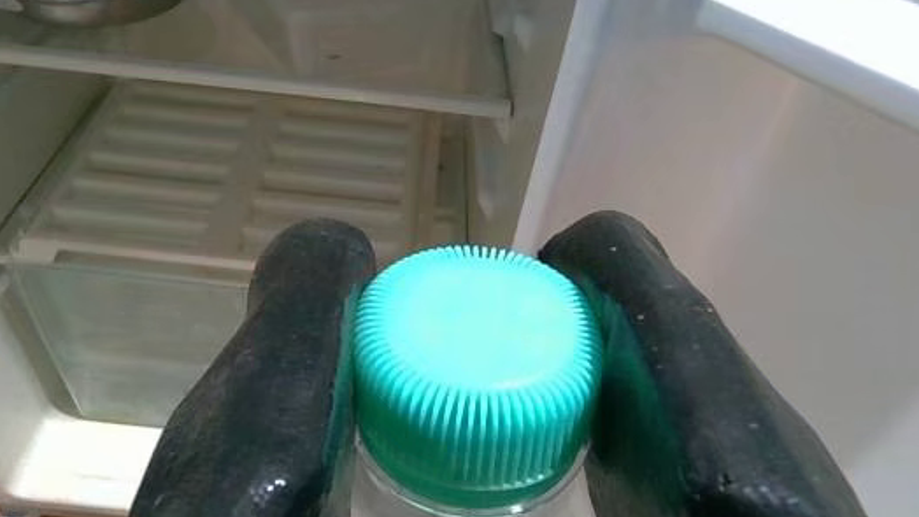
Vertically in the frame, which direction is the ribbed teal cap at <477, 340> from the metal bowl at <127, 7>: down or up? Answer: down
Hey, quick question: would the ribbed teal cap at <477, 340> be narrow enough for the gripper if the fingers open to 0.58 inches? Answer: No
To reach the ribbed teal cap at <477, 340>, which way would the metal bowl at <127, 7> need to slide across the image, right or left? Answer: right
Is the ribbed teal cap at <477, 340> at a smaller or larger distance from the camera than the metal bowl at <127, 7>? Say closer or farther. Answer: closer
